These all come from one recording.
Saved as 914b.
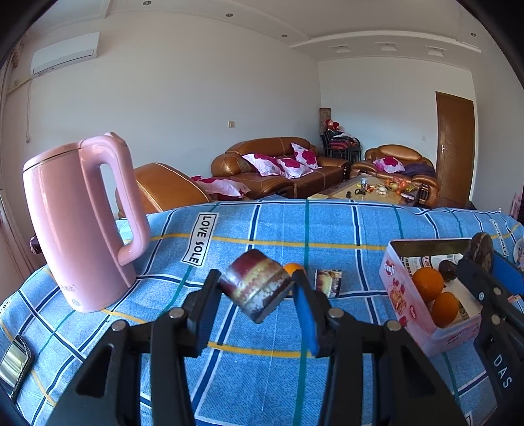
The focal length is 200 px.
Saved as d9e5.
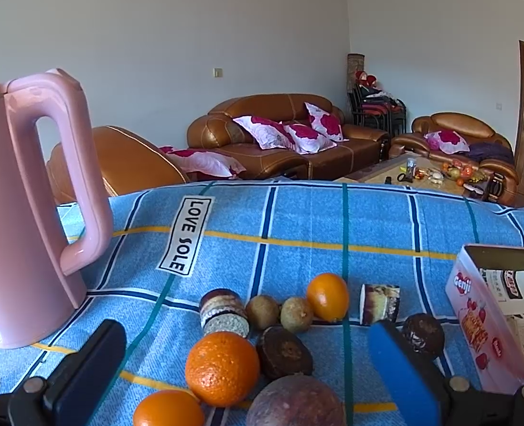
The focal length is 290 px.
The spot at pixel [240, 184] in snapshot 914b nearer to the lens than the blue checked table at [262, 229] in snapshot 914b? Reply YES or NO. NO
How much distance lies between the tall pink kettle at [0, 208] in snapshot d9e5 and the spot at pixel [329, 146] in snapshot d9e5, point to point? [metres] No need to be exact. 2.6 m
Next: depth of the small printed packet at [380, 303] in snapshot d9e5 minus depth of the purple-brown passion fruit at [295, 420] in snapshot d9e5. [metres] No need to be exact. 0.1 m
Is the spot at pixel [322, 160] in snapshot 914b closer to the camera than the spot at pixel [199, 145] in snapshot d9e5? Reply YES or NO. NO
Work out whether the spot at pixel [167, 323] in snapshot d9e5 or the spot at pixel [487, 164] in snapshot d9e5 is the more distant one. the spot at pixel [487, 164] in snapshot d9e5
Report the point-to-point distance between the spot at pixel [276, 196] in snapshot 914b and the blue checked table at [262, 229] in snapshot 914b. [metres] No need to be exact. 1.3 m
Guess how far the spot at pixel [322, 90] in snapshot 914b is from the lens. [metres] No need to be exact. 3.6 m
